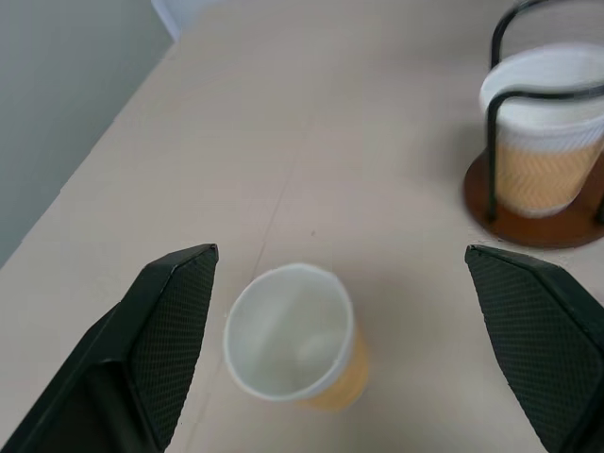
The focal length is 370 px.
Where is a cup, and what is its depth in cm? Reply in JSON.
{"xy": [294, 344], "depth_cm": 26.1}
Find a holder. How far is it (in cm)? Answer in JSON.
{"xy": [576, 226], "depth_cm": 24.9}
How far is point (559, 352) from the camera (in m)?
0.066
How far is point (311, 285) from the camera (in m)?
0.204
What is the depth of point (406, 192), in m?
0.320
